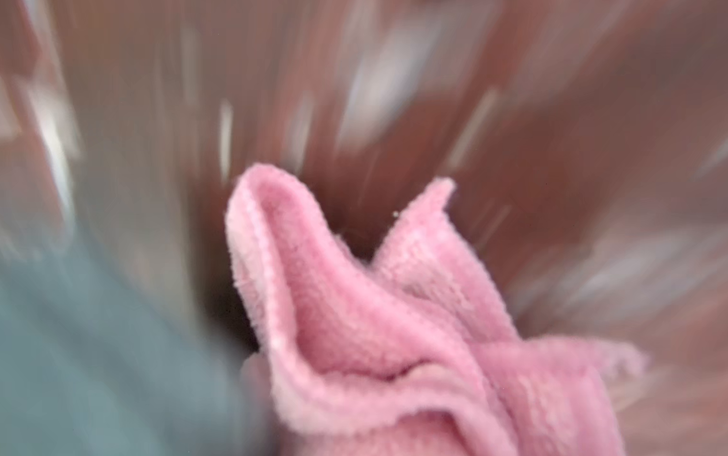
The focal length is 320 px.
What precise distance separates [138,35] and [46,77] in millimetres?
35

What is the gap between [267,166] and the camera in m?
0.07

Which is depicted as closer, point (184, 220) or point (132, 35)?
point (132, 35)

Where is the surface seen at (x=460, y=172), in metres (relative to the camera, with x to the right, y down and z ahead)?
(0.018, -0.010, 0.063)

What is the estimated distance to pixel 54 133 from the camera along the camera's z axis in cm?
8.6

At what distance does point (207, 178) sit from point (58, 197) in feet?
0.21

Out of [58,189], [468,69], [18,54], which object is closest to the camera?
[468,69]

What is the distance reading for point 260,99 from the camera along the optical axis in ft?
0.21

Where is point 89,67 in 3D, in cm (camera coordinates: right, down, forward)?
(-6.5, -3.5, 7.2)

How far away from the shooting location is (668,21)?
4.6 centimetres

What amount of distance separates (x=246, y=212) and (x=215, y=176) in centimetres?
1.7

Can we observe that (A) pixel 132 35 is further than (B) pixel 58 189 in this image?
No

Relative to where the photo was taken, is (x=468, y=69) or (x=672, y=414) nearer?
(x=468, y=69)

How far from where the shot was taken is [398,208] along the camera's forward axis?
0.07 metres

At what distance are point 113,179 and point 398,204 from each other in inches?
3.25

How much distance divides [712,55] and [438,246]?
4.6 cm

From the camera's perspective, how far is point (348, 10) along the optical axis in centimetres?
5.4

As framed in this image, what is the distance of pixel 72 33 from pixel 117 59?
0.47 inches

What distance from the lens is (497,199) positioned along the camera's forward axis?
0.208 ft

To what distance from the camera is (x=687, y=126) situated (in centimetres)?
5.1

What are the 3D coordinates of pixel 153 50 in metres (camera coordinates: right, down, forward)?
(-0.045, -0.035, 0.066)

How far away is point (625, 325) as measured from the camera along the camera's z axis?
7.0 cm

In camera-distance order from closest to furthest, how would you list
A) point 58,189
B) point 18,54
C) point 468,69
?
point 468,69, point 18,54, point 58,189
